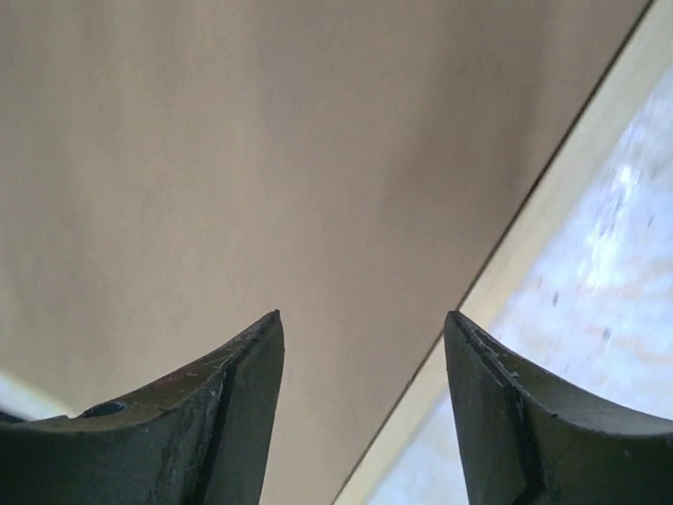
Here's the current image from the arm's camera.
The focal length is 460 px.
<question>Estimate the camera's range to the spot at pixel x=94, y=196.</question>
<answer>It's roughly 0.281 m from the lens.</answer>
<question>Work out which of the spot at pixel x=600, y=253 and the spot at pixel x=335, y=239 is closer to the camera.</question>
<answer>The spot at pixel x=600, y=253.</answer>
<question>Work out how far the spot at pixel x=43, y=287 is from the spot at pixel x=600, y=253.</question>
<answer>approx 0.357 m</answer>
